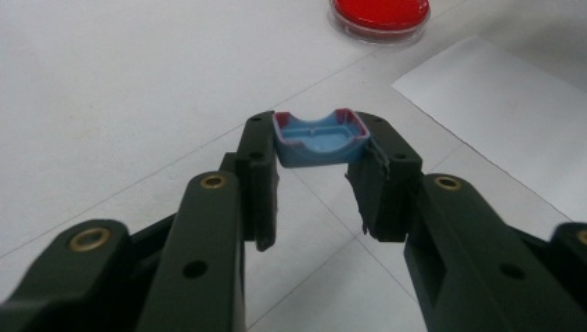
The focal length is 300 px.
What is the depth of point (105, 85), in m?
0.193
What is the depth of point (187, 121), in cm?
17.9
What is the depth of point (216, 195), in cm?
7.2
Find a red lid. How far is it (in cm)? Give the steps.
Position in the image: (375, 14)
Edge pixels: (341, 15), (427, 15)
Apparent size = 427 − 341 = 86 px
Real size ≈ 6.6 cm
Distance from the camera = focal length × real size ÷ apparent size = 300 × 6.6 ÷ 86 = 23.0 cm
